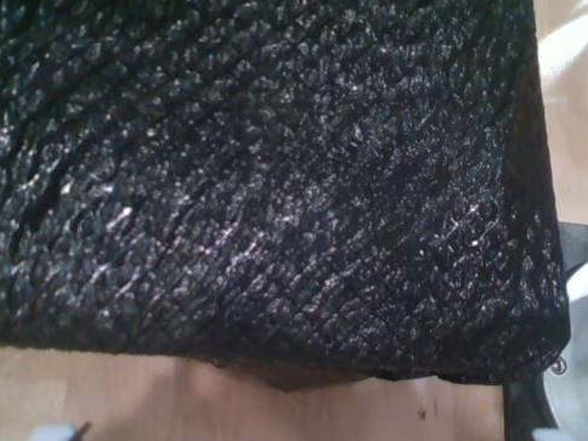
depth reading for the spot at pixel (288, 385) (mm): 319
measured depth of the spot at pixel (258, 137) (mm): 253
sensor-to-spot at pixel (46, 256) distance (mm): 226
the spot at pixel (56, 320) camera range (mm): 224
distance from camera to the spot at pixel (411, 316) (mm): 243
